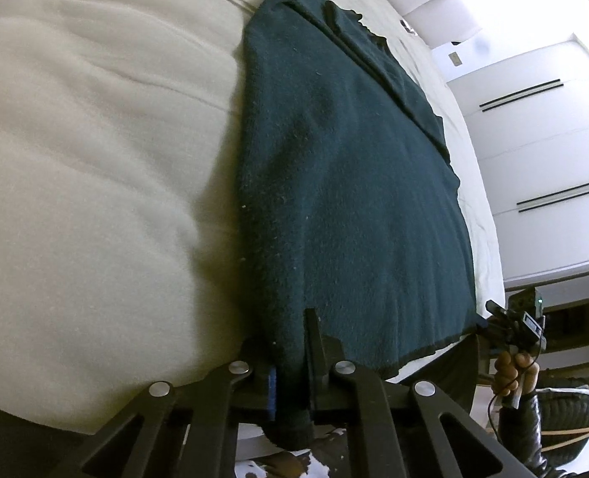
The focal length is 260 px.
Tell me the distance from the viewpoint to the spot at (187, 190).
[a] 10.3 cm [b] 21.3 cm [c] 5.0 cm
a
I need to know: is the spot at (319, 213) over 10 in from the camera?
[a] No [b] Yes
a
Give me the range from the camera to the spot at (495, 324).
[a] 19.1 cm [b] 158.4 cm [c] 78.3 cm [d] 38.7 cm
d
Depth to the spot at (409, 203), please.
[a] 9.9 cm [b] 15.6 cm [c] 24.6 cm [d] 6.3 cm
c
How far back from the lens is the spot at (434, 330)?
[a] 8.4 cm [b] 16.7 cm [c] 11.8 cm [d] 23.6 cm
d
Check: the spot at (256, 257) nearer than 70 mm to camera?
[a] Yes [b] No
b
